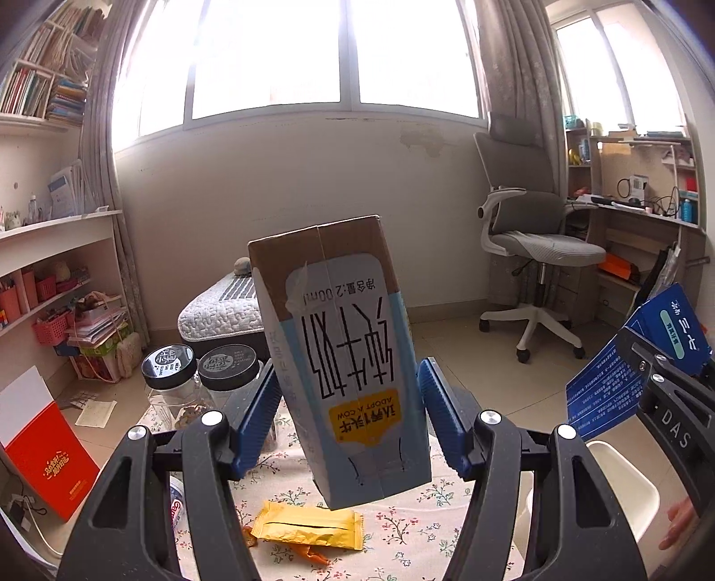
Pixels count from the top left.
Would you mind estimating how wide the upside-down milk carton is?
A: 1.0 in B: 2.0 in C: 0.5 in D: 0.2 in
B: 2.0 in
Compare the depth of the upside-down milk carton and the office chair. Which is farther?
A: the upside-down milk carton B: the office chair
B: the office chair
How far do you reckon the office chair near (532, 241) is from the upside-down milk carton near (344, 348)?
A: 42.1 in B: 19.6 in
A: 42.1 in
